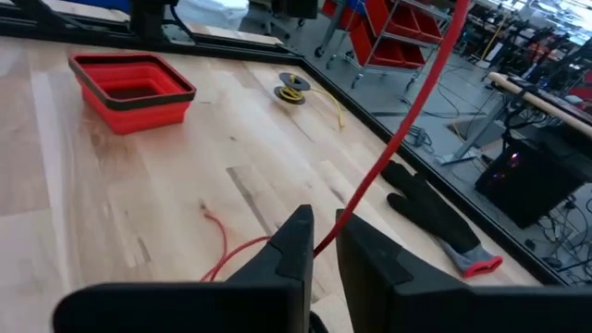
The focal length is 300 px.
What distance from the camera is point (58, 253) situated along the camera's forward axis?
239mm

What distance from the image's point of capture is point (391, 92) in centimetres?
352.2

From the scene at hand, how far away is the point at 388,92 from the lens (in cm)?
345.0

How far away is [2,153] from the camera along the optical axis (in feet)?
0.950

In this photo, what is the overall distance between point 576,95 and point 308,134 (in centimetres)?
286.2

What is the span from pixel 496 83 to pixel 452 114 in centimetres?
162.8

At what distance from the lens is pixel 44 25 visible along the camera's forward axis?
1.476 ft

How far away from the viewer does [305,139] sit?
0.511 m

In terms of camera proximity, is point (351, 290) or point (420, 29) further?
point (420, 29)

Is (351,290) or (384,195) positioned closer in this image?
(351,290)

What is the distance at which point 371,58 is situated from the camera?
10.122ft

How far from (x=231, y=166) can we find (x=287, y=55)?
18.54 inches

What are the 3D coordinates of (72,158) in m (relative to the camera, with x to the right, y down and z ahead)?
(-0.237, -0.010, 0.313)

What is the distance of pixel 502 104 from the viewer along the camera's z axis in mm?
2219

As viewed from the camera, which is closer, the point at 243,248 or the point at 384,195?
the point at 243,248

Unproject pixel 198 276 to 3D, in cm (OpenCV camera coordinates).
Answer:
(-8.8, 9.6, 26.6)

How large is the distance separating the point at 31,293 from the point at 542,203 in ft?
8.768
